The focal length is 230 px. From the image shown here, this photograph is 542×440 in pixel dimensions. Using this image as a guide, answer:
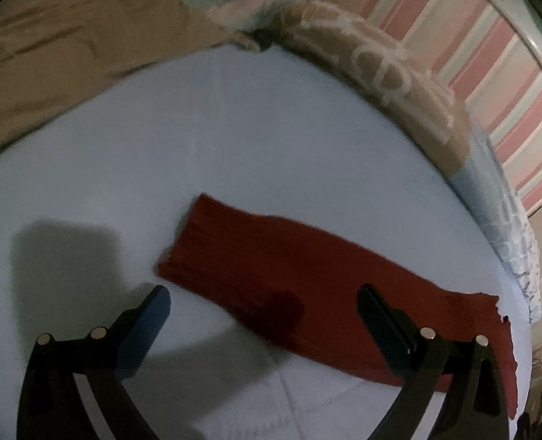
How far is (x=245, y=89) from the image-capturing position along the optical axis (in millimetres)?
267

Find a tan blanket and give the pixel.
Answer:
[59, 57]

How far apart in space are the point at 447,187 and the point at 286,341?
533mm

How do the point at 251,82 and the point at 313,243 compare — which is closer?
the point at 313,243

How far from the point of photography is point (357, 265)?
7.41 inches

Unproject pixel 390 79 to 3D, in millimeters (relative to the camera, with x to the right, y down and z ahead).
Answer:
(269, -313, 385)

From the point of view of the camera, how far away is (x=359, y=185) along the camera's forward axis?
253 millimetres

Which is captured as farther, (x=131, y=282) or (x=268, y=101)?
(x=268, y=101)

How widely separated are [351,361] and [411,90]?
0.53 metres

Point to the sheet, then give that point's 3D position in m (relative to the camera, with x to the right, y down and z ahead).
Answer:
(225, 142), at (-0.042, -0.073, 0.203)

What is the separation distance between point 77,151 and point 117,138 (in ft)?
0.13

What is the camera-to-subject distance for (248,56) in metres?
0.34

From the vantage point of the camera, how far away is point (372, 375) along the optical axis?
14.1 centimetres

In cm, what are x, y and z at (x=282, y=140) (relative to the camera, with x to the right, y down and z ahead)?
(1.3, -8.6, 23.7)

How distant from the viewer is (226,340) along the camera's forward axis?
0.12 m

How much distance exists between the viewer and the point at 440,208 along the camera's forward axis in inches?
13.49

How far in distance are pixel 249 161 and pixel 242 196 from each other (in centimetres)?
4.1

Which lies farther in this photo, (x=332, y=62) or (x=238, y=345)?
(x=332, y=62)

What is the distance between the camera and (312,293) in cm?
15.9
